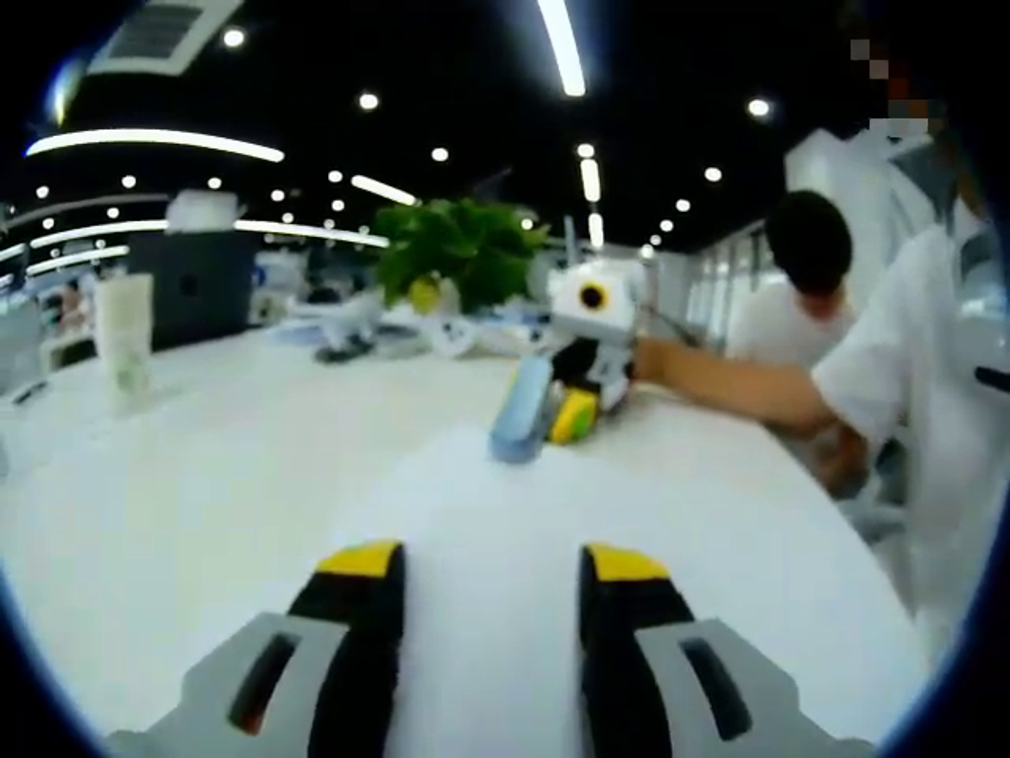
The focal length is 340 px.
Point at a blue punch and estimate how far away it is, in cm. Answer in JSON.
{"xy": [516, 433], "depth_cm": 18.9}
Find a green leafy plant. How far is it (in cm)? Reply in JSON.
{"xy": [467, 243], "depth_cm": 45.6}
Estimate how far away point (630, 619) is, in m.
0.063
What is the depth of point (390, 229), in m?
0.482
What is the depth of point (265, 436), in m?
0.195
